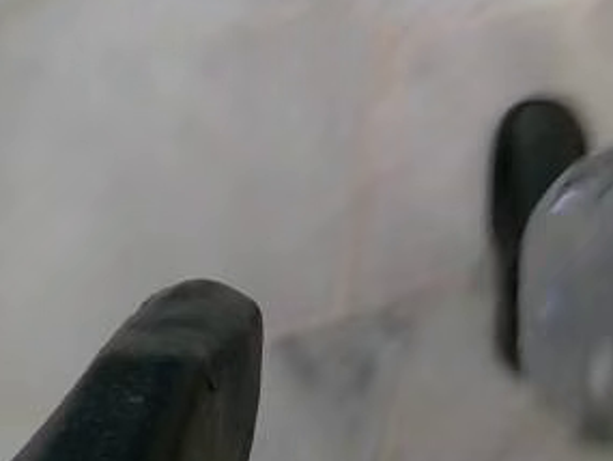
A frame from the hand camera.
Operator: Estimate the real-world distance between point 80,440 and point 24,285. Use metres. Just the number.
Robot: 0.628
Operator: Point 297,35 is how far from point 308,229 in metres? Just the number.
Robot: 0.134
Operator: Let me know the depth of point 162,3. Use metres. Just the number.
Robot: 0.621
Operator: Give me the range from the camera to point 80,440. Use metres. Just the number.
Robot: 0.066
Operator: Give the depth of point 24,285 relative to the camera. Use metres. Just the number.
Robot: 0.665
